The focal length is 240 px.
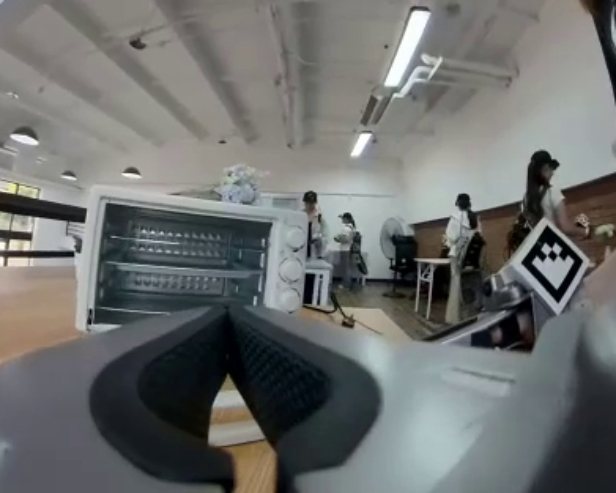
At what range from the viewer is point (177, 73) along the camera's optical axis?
2987 mm

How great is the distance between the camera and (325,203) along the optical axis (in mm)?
6249

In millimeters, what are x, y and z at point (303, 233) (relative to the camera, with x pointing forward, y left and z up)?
(495, 9, 25)

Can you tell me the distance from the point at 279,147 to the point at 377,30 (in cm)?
419.6

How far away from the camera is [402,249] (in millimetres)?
5725

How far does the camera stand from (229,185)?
1.426 ft

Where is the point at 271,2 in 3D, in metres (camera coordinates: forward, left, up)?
(1.646, 0.160, 2.445)

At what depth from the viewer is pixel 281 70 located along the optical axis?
2.87 meters

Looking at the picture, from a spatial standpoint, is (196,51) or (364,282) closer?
(196,51)

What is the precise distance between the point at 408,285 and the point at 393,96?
4294 millimetres

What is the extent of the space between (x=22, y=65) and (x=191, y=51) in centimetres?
317.5

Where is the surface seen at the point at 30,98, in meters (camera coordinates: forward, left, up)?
(1.983, 5.444, 2.812)

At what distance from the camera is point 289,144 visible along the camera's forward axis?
5.89 m

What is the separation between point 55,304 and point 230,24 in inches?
137.76

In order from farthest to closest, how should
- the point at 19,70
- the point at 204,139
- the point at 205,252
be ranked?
the point at 204,139 > the point at 19,70 > the point at 205,252

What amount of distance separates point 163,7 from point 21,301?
3237 mm

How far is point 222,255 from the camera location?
0.44m

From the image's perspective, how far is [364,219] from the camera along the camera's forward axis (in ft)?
20.56

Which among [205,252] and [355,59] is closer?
[205,252]

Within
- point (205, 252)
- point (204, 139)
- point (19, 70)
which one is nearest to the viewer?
point (205, 252)

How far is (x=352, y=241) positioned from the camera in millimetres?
5794

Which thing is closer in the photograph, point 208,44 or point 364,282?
point 208,44

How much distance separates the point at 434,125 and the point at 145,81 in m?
5.81
